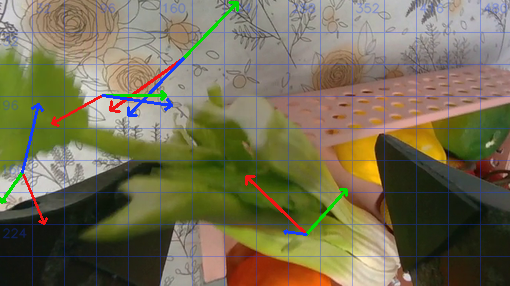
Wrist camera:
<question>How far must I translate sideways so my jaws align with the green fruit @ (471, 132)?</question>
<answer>14.6 cm to the right</answer>
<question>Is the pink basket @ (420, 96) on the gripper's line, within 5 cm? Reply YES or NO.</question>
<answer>NO</answer>
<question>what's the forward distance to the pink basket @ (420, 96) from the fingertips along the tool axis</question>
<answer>about 6.6 cm</answer>
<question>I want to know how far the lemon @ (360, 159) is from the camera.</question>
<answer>about 23.1 cm</answer>
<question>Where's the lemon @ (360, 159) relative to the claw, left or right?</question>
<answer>right</answer>
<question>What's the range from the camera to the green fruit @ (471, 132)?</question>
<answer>about 26.3 cm</answer>
